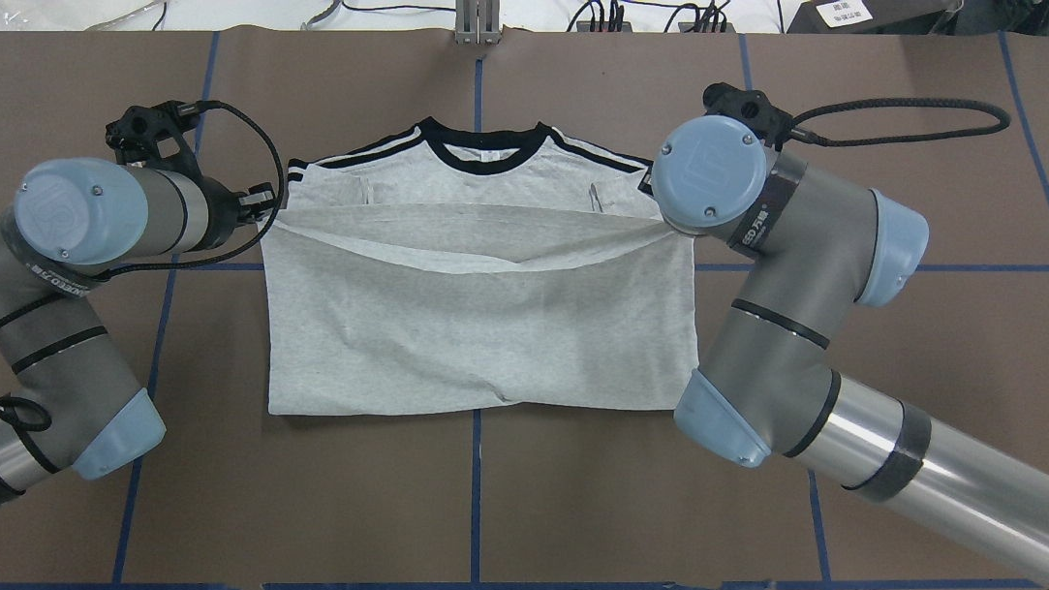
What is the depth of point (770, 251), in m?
0.50
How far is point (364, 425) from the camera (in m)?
0.82
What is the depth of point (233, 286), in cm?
88.9
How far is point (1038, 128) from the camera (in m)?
0.99
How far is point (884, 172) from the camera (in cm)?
96.1
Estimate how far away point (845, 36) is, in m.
1.05
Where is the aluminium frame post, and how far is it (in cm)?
(476, 21), 99.2 cm
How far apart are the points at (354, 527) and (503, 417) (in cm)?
21.7
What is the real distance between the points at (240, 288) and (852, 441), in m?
0.73
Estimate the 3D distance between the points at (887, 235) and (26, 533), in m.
0.90
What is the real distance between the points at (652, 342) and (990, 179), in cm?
56.6
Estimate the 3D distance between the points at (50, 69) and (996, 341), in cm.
137.6
